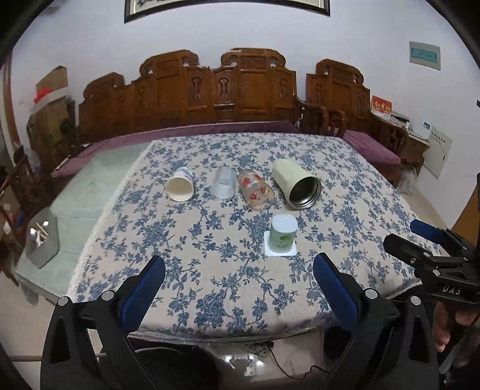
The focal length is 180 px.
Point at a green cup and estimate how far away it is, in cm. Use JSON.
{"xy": [284, 226], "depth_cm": 31.3}
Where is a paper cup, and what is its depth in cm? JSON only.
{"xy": [179, 187], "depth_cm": 44.2}
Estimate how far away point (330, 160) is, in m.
0.64
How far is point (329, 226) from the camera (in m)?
0.39
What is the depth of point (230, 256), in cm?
33.7
